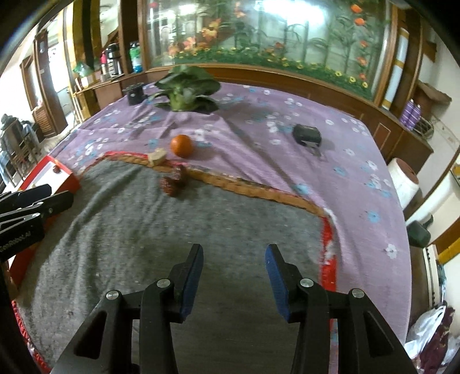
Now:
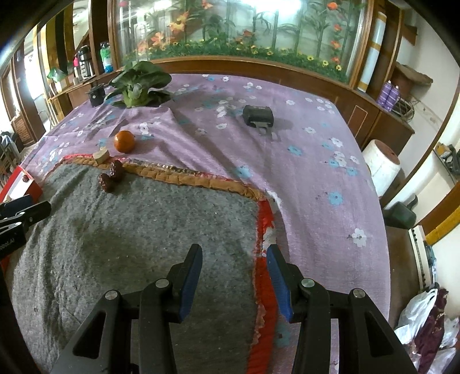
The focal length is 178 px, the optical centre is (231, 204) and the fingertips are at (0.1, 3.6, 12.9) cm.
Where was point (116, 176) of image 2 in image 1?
[181, 181]
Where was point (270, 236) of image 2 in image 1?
[332, 248]
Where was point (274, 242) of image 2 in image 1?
[334, 253]
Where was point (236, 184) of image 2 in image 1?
[303, 201]
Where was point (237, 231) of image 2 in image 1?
[304, 242]
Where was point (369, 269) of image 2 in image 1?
[398, 278]
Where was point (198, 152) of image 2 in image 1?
[262, 166]
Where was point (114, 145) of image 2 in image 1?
[171, 148]
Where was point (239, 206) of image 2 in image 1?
[307, 221]
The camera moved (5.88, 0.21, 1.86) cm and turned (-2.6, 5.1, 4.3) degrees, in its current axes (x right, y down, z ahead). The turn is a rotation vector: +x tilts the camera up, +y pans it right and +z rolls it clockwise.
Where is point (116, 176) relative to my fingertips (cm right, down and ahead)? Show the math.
Match in image 1: (181, 181)
Lens distortion: too large to triangulate
Depth by eye ≈ 18.0 cm
Right of the camera ≈ -14.0 cm
Down from the camera ≈ -3.4 cm
From the fingertips = (right, down, depth) - fingertips = (-14.0, -3.4, 18.0) - (0.1, 3.6, 12.9) = (-14.1, -7.0, 5.1) cm
Would the fingertips close on that exact spot? no
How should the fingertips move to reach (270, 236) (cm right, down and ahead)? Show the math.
Match in image 1: (332, 248)
Lens distortion: too large to triangulate
Depth by eye ≈ 15.5 cm
Right of the camera ≈ 3.5 cm
Down from the camera ≈ 2.9 cm
From the fingertips = (right, down, depth) - fingertips = (3.5, 2.9, 15.5) - (0.1, 3.6, 12.9) = (3.4, -0.7, 2.6) cm
Would the fingertips close on that exact spot? no
